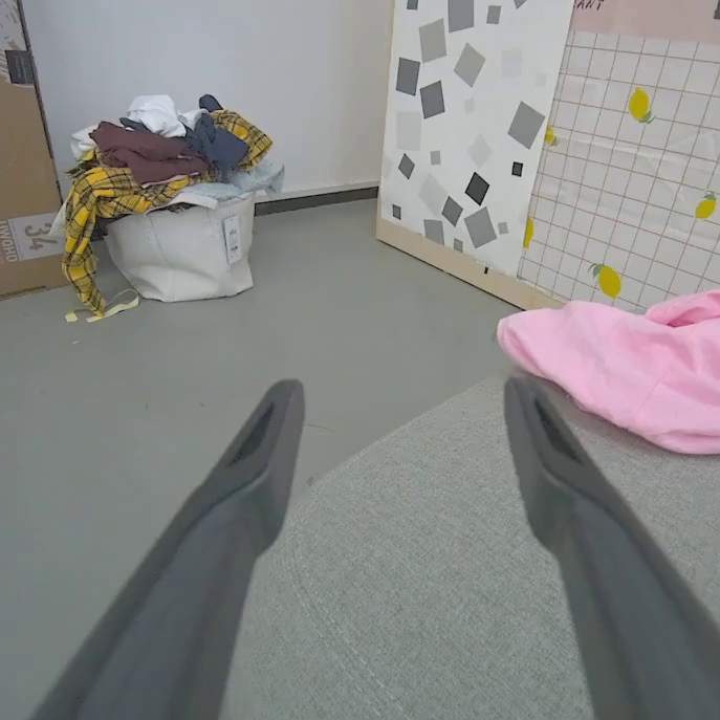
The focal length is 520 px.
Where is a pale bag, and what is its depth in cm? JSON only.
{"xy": [178, 249], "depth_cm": 119.8}
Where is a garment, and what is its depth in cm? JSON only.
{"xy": [714, 373], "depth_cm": 34.9}
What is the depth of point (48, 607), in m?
0.627
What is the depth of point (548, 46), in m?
1.058
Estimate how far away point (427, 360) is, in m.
1.143
